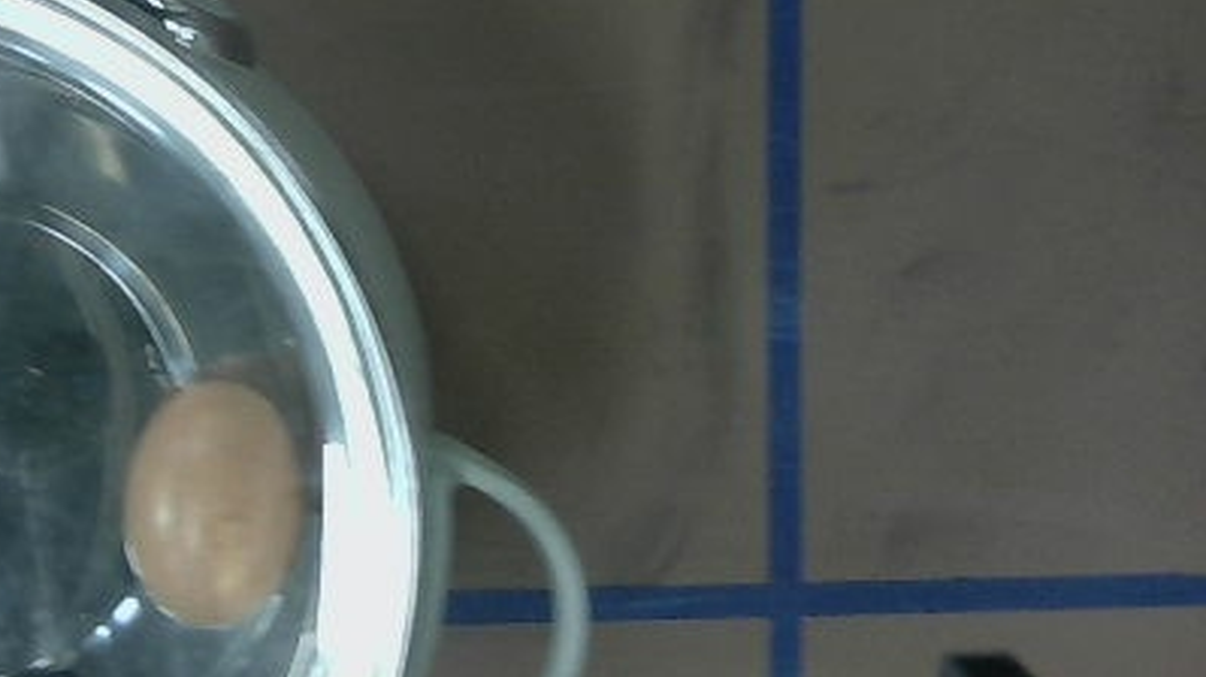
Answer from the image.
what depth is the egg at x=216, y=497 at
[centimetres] Close to 28.7 centimetres.
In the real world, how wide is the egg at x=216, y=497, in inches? About 1.5 inches.
